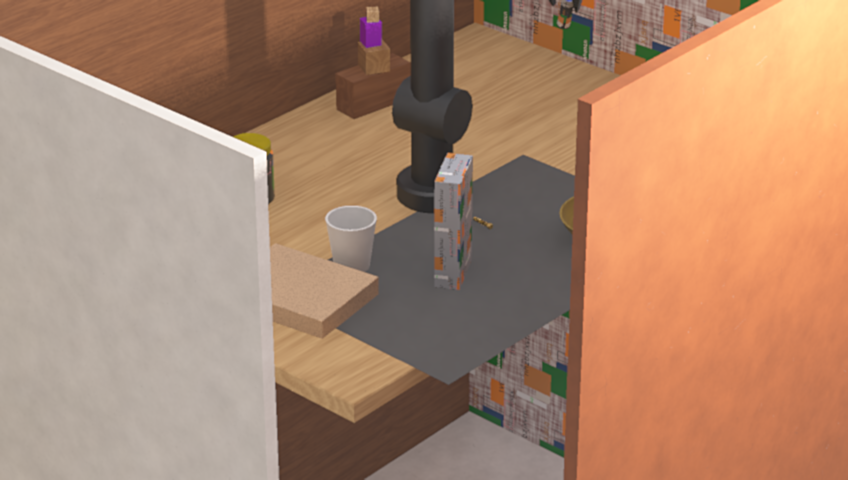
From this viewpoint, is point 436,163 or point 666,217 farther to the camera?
point 436,163

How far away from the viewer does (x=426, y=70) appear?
3.317 m

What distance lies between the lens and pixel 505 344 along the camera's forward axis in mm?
3097

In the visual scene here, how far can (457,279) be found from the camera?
10.540ft

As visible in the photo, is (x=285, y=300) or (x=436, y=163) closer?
(x=285, y=300)

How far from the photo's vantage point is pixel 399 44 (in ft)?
12.714

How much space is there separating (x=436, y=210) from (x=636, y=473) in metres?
0.536

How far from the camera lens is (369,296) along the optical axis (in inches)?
125.57

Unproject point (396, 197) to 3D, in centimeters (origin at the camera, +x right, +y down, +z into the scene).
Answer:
(-4.2, -6.5, 345.8)

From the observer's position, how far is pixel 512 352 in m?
4.279

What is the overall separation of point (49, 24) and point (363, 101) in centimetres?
62.4

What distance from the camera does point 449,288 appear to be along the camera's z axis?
3223 mm

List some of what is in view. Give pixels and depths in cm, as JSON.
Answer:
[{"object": "box", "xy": [453, 221], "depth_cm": 316.7}, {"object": "block", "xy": [369, 88], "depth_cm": 368.0}]

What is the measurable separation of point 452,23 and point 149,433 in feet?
2.489

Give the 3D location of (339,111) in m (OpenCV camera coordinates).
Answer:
(-0.138, -0.210, 3.710)

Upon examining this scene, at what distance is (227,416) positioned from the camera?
2.870m

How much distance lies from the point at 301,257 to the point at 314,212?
0.188m

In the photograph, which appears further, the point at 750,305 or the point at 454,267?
the point at 454,267
